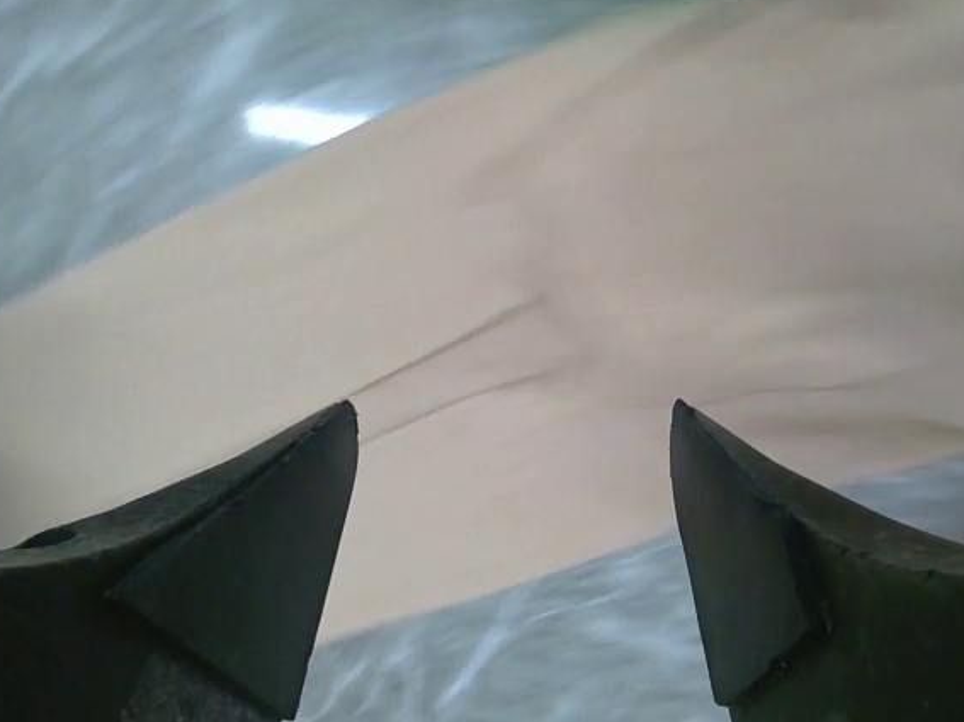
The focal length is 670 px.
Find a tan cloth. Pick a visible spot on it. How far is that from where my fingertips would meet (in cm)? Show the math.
Where the fingertips would meet: pixel (510, 421), depth ≈ 14.9 cm
Tan cloth: pixel (771, 206), depth ≈ 28.5 cm
Forward = object depth - fingertip depth = 28.5 - 14.9 = 13.6 cm
Right of the fingertips ≈ 10.7 cm
Down from the fingertips ≈ -7.5 cm
Total distance = sqrt(forward^2 + right^2 + down^2) = sqrt(13.6^2 + 10.7^2 + (-7.5)^2) = 18.9 cm
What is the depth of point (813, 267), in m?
0.287
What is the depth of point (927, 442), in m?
0.293
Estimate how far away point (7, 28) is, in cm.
33.0
